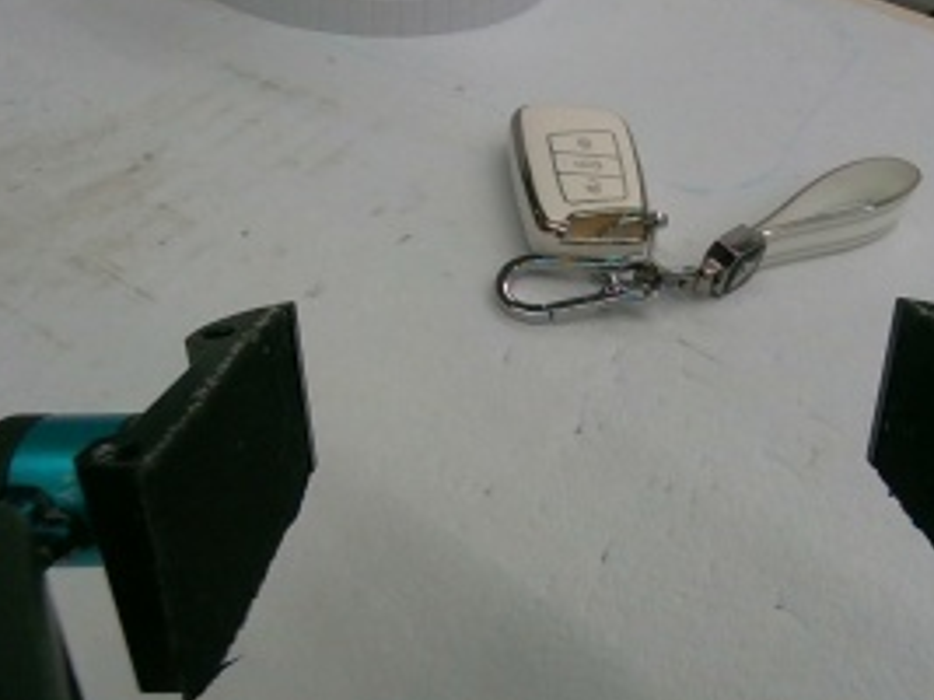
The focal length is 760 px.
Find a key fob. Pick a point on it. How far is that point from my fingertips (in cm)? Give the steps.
Where the fingertips would meet: pixel (591, 432), depth ≈ 11.2 cm
Key fob: pixel (589, 218), depth ≈ 21.1 cm
Ahead = object depth - fingertip depth = 21.1 - 11.2 = 9.9 cm
Right of the fingertips ≈ 0.7 cm
Down from the fingertips ≈ -5.3 cm
Straight-line distance = √(ahead² + right² + down²) = √(9.9² + 0.7² + (-5.3)²) = 11.3 cm
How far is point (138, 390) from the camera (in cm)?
17.5
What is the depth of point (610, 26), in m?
0.322
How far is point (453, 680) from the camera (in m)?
0.141
